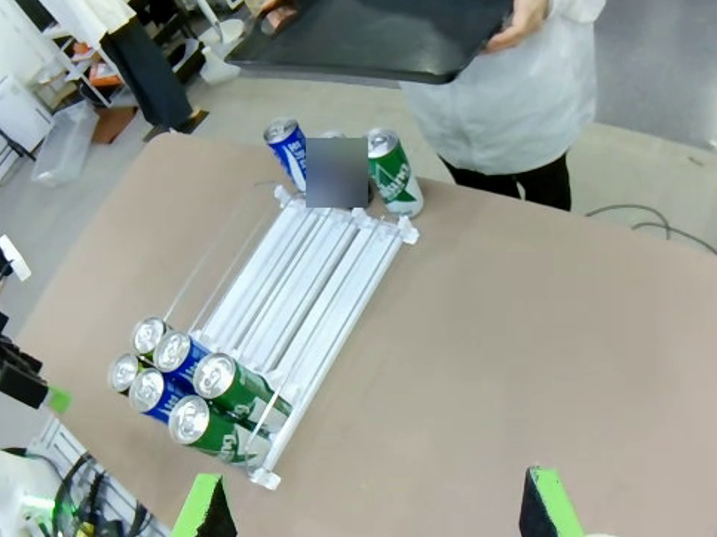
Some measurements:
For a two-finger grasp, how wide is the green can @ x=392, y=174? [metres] 0.050 metres, roughly.
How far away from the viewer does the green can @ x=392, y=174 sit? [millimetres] 657 millimetres, roughly.
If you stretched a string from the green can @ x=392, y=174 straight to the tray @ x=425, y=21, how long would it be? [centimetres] It's about 20.2 centimetres.
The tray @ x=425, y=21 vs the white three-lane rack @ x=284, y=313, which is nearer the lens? The tray sits closer.
